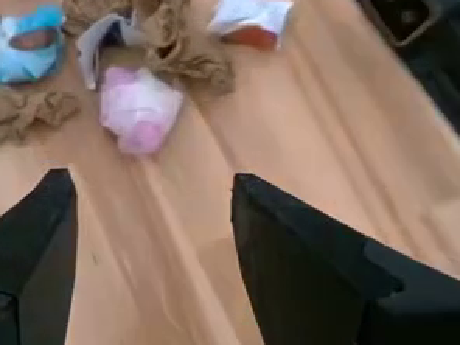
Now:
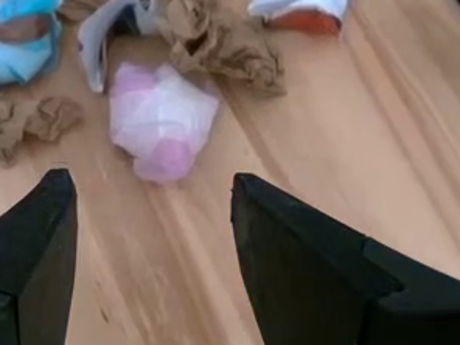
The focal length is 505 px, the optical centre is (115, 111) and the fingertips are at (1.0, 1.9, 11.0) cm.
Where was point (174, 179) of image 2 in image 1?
[148, 152]
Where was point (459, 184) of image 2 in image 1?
[367, 161]
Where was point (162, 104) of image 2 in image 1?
[139, 96]
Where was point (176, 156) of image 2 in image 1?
[149, 134]
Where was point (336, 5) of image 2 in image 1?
[274, 24]
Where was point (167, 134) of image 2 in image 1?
[142, 117]
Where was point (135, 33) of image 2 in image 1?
[121, 43]
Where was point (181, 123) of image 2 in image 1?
[153, 110]
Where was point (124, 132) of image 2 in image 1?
[111, 117]
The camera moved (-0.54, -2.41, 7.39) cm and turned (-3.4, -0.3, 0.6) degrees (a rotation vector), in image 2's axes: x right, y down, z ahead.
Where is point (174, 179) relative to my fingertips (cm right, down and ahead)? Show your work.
In image 1: (148, 152)
Lens distortion: small
Corrected for the turn = (148, 152) rotated by (3.4, 0.3, -0.6) degrees = (151, 122)
Shift in y = 122 - 179 = -57 px
Pixels from centre = 122 - 111 = 11 px
Depth = (focal length * move down - pixels from centre * move ahead) / shift = (505 * (-2.41) - 11 * 7.39) / (-57) = (-1217.05 - 81.29) / (-57) = -1298.34 / (-57) = 22.8 cm
Right of the camera = (x - centre x) * depth / focal length = (174 - 115) * 22.8 / 505 = 2.7 cm
Down from the camera = (y - centre y) * depth / focal length = (179 - 111) * 22.8 / 505 = 3.1 cm
Offset = (right, down, depth) - fingertips = (2.7, 3.1, 22.8) - (1.0, 1.9, 11.0) = (1.7, 1.2, 11.8) cm
Would closing now pinch that exact spot? no
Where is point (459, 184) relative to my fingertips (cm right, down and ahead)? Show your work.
In image 1: (367, 161)
Lens distortion: small
Corrected for the turn = (367, 161) rotated by (3.4, 0.3, -0.6) degrees = (370, 128)
Shift in x = 370 - 459 = -89 px
Pixels from centre = 370 - 115 = 255 px
Depth = (focal length * move right - pixels from centre * move ahead) / shift = (505 * (-0.54) - 255 * 7.39) / (-89) = (-272.7 - 1884.45) / (-89) = -2157.15 / (-89) = 24.2 cm
Right of the camera ≈ 16.7 cm
Down from the camera ≈ 3.5 cm
Offset = (right, down, depth) - fingertips = (16.7, 3.5, 24.2) - (1.0, 1.9, 11.0) = (15.7, 1.6, 13.2) cm
Would closing now pinch that exact spot? no
